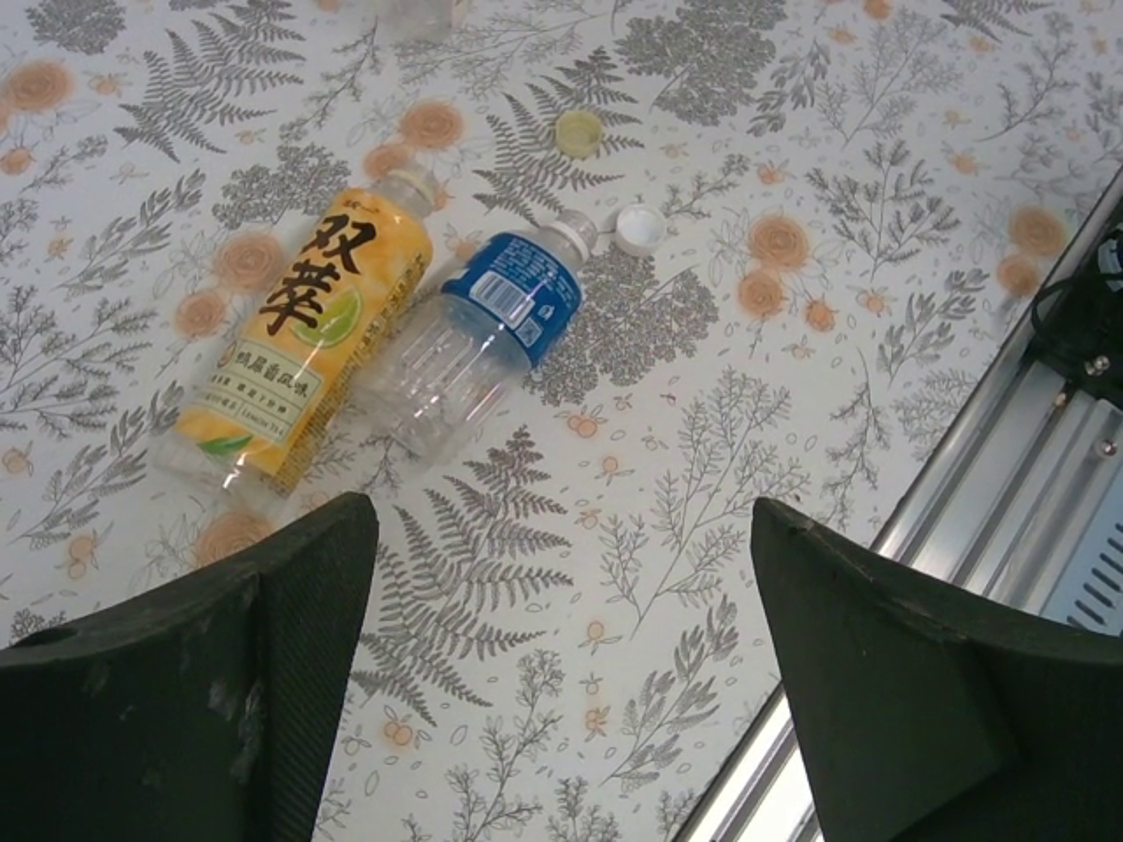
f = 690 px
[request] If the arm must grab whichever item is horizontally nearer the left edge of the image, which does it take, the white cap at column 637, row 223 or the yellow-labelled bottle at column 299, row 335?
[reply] the yellow-labelled bottle
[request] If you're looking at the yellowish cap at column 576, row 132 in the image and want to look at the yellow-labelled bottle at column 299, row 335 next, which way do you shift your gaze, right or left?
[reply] left
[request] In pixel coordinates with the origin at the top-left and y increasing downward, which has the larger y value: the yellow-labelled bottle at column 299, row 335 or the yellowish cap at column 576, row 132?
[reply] the yellow-labelled bottle
